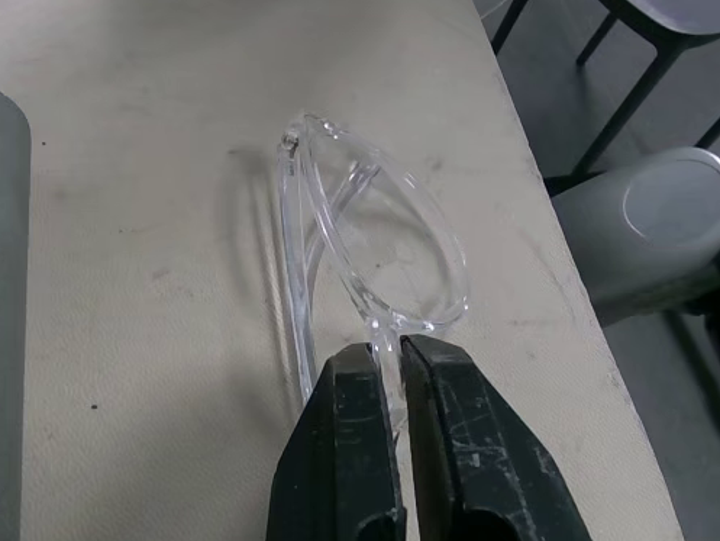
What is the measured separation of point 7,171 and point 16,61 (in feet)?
0.178

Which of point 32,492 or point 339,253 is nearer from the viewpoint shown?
point 32,492

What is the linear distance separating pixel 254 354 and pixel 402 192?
0.058 meters

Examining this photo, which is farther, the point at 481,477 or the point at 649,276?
the point at 649,276

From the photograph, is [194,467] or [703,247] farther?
[703,247]

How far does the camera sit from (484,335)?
13.6 centimetres

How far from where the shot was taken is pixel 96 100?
0.473ft

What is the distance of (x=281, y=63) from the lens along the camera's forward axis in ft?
0.535

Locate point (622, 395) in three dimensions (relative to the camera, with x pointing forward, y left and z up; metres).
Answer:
(0.137, -0.062, -0.030)

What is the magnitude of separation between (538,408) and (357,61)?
10.8 centimetres

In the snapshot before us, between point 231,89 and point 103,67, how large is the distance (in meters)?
0.034

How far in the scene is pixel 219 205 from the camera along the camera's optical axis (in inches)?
5.44

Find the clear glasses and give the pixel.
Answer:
(400, 234)

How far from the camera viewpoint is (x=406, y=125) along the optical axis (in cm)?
16.2

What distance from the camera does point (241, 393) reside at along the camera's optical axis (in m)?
0.119

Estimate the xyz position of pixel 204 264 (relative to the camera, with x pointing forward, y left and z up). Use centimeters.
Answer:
(13.1, 3.6, 0.1)

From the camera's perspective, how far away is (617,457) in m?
0.129

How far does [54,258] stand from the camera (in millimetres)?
122
